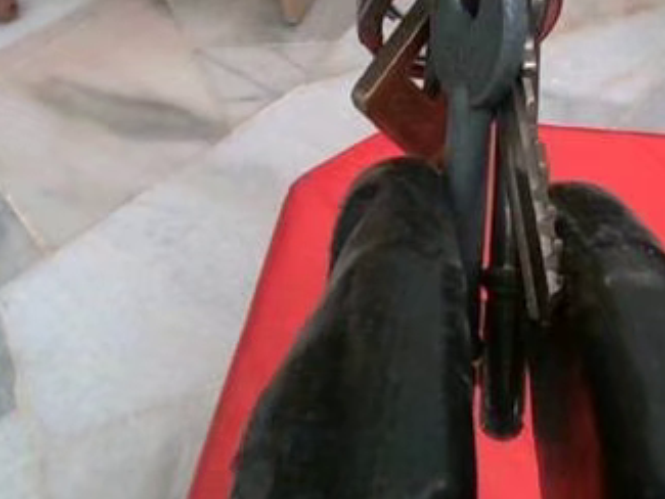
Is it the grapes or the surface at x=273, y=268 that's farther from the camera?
not found
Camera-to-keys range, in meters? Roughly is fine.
0.09 m
